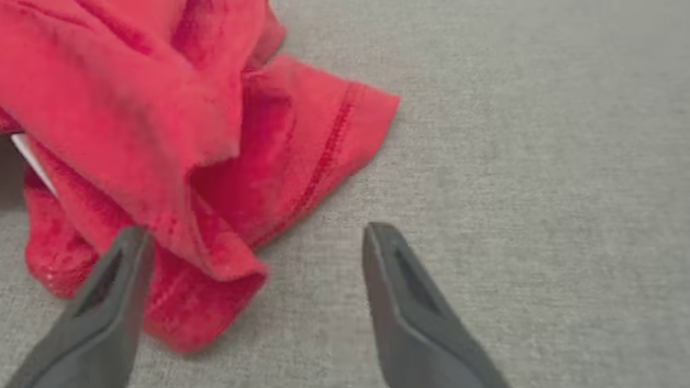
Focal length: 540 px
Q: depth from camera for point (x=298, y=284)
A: Estimated at 14.3 cm.
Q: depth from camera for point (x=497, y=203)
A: Estimated at 16.0 cm.
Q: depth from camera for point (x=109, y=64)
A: Estimated at 12.6 cm.
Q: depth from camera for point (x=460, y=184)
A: Estimated at 16.5 cm.
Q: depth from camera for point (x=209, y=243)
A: Estimated at 12.0 cm.
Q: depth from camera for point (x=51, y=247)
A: Estimated at 13.3 cm.
